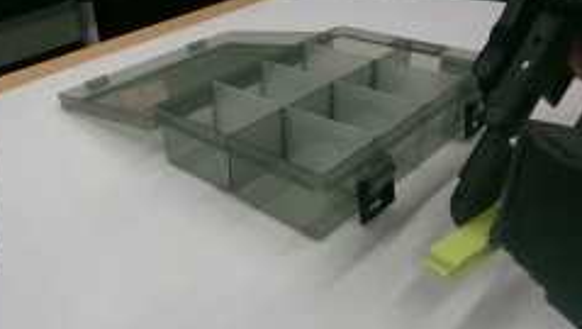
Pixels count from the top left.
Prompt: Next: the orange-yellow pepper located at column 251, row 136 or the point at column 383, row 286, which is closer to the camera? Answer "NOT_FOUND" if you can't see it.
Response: NOT_FOUND

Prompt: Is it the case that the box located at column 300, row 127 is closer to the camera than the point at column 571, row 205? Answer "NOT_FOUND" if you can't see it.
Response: no

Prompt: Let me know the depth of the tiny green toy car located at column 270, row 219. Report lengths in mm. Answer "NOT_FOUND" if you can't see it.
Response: NOT_FOUND

